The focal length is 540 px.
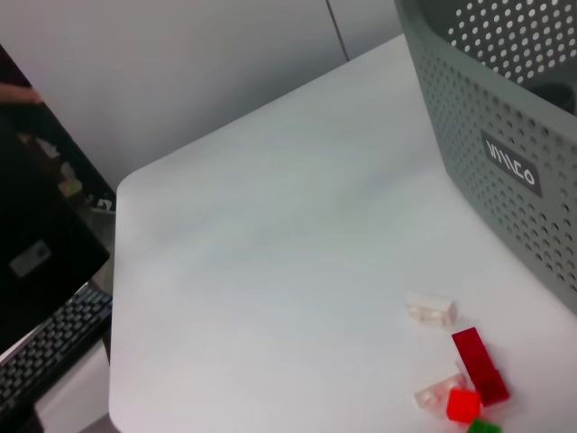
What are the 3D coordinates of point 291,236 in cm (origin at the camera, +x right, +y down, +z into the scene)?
(-0.2, 1.5, 49.4)

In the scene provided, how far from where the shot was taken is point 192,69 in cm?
72.7

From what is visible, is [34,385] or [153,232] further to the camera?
[34,385]

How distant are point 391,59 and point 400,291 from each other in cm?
37.8

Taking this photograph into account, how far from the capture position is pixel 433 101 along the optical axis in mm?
390

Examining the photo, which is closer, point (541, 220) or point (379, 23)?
point (541, 220)

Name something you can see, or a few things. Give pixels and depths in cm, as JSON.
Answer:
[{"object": "keyboard", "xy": [49, 352], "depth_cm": 79.8}, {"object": "white block", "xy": [431, 309], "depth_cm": 36.3}]

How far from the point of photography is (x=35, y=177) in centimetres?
67.3

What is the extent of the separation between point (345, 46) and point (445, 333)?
511 millimetres

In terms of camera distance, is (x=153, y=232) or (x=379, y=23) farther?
(x=379, y=23)

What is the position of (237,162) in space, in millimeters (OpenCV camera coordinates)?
(-66, -67, 638)

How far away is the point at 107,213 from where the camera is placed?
2.19 metres

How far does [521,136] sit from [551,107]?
37mm

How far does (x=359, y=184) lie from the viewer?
51.3 cm

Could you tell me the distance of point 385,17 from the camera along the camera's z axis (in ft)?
2.46

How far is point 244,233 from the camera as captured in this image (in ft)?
1.73

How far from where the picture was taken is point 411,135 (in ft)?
1.77

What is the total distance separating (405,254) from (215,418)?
0.601 feet
